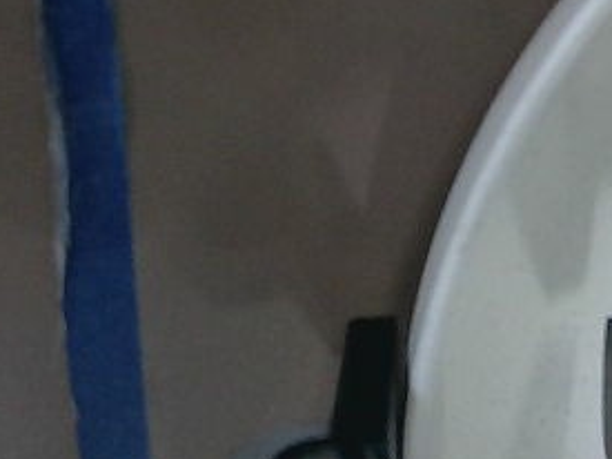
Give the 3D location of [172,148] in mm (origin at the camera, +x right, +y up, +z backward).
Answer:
(-18, 11, -148)

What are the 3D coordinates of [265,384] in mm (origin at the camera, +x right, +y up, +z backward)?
(-6, -25, -175)

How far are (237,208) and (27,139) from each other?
0.031m

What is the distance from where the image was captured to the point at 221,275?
0.529 feet

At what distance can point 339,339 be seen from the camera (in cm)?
17.5

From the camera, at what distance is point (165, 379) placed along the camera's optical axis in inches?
6.61

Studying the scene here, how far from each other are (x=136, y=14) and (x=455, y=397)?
0.079 m

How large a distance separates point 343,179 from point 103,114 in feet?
0.124

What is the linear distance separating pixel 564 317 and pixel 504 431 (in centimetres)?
2.3

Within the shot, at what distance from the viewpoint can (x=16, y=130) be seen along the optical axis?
0.458 ft

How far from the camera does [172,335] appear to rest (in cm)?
16.4

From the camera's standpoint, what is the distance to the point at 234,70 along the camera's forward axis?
0.145m

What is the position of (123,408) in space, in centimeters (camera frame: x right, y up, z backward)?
(-2.8, -2.7, -16.8)

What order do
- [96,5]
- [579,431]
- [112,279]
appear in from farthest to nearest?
[579,431] → [112,279] → [96,5]

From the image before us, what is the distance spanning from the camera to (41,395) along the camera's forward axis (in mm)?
162

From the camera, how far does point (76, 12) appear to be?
0.134 metres

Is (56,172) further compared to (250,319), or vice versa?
(250,319)

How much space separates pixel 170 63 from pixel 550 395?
89 millimetres

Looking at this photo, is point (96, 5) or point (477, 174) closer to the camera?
point (96, 5)

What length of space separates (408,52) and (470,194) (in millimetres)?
23

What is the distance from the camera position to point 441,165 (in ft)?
0.538

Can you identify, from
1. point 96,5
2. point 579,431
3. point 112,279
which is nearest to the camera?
point 96,5
